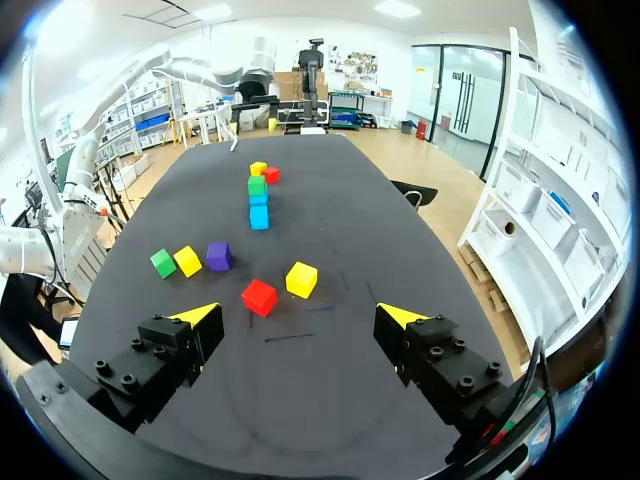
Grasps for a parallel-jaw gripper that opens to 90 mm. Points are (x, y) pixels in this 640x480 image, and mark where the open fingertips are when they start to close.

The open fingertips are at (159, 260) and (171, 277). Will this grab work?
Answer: Yes

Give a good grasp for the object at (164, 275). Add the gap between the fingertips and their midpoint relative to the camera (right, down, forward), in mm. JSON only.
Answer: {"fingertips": [[150, 282], [181, 253]], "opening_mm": 77, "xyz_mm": [-227, 56, 285]}

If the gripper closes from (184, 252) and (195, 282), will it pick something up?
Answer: Yes

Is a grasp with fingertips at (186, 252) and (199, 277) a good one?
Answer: Yes

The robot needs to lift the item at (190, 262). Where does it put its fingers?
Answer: [[178, 278], [201, 254]]

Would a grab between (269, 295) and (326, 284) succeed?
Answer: No

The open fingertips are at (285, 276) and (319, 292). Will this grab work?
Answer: Yes

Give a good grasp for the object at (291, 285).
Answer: [[289, 268], [319, 300]]

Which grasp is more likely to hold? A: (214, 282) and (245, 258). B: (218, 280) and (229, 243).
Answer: B

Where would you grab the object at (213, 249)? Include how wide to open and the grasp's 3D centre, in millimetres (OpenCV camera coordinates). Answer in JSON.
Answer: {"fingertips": [[205, 262], [237, 259]], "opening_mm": 52, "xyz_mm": [-129, 42, 302]}

